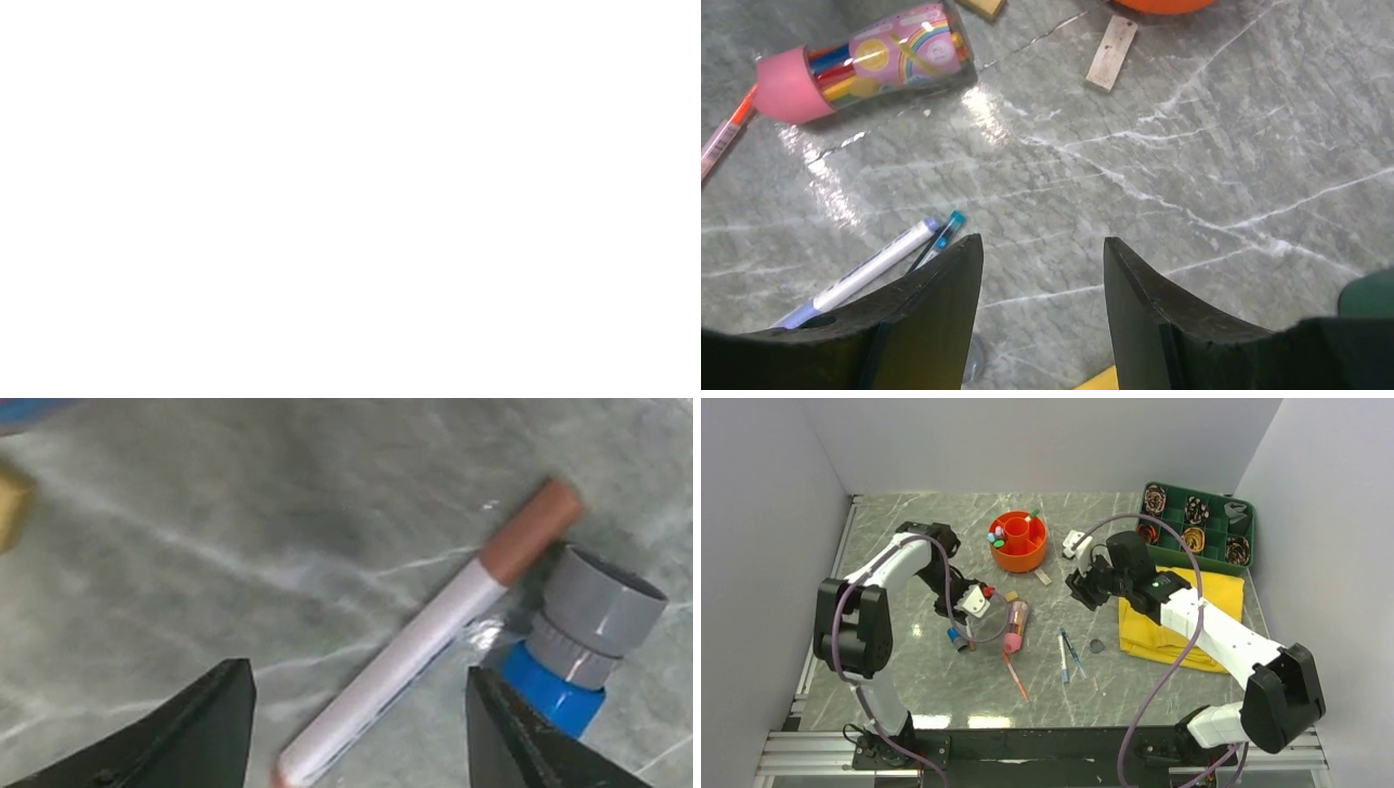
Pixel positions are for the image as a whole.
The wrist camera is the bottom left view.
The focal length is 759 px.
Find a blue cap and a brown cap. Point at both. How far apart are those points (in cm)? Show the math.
Blue cap: at (576, 636), depth ≈ 18.9 cm
Brown cap: at (533, 528), depth ≈ 20.0 cm
Offset across the image ≈ 2.9 cm
Depth offset = 20.0 - 18.9 = 1.1 cm
Distance = sqrt(offset across the image^2 + depth offset^2) = sqrt(2.9^2 + 1.1^2) = 3.1 cm
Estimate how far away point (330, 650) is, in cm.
22.4
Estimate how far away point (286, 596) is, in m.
0.221
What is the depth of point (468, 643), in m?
0.220
